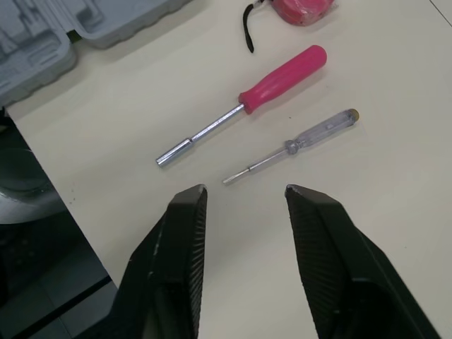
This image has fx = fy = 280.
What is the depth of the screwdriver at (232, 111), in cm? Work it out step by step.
True span ~ 17.6 cm
Opposite edges: (157, 162), (325, 51)
Span in pixels = sqrt((325 - 157)**2 + (162 - 51)**2) = 201 px
Distance from the camera = focal length * true span / span in pixels = 280 * 17.6 / 201 = 24.5 cm
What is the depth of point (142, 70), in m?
0.243
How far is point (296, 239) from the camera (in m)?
0.091
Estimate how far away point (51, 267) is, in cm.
80.9
